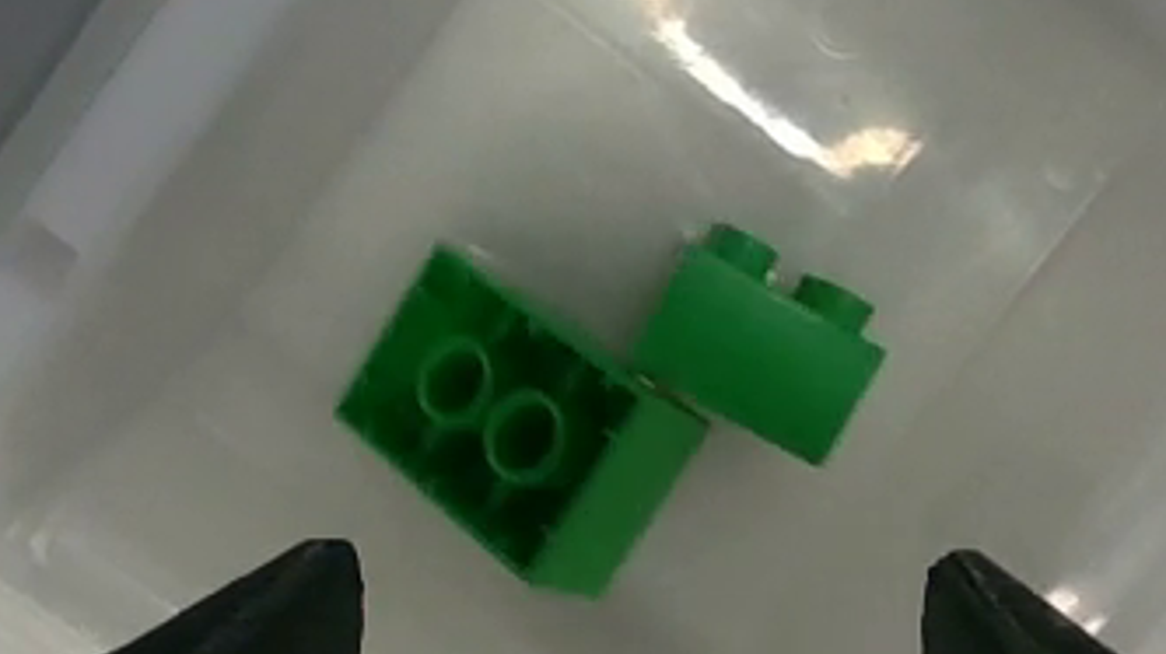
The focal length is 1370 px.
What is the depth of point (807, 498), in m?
0.226
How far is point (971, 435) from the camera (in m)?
0.225
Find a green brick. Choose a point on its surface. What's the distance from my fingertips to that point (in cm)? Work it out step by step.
Where the fingertips would meet: at (632, 576), depth ≈ 14.9 cm
Green brick: at (544, 449), depth ≈ 19.5 cm
Ahead = object depth − fingertip depth = 19.5 − 14.9 = 4.6 cm
Right of the fingertips ≈ -1.4 cm
Down from the fingertips ≈ -1.3 cm
Distance = √(ahead² + right² + down²) = √(4.6² + (-1.4)² + (-1.3)²) = 5.0 cm
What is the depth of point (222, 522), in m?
0.224
